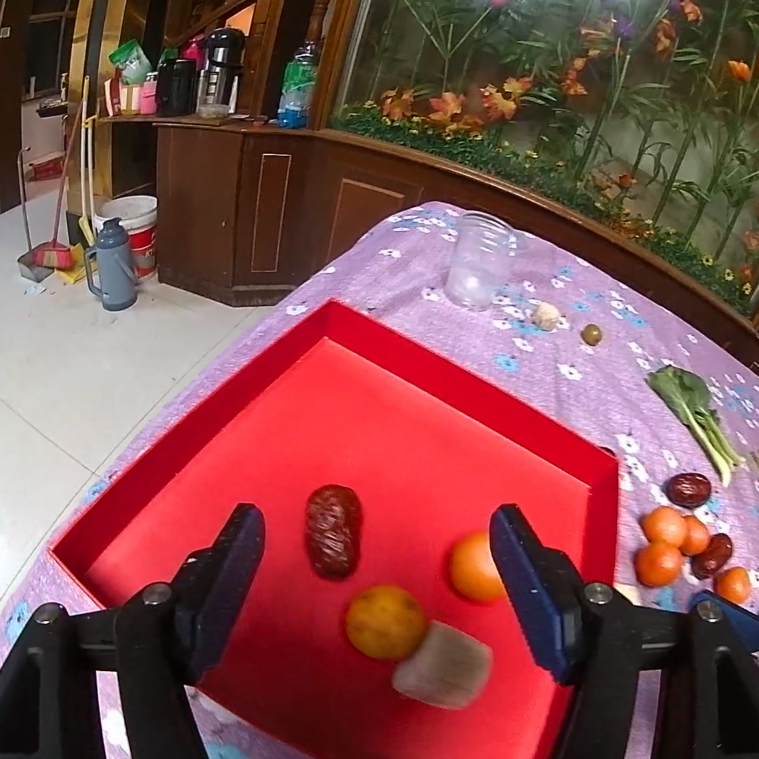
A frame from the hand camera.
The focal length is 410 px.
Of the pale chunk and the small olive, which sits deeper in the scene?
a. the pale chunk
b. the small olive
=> b. the small olive
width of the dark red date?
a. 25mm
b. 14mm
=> a. 25mm
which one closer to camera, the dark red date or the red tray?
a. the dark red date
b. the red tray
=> a. the dark red date
